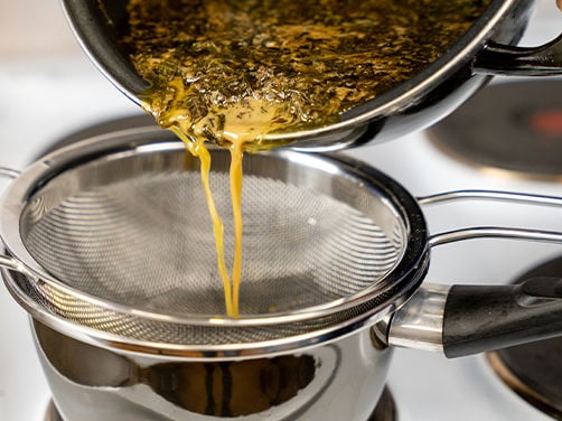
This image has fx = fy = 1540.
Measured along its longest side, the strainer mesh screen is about 7.5 inches.
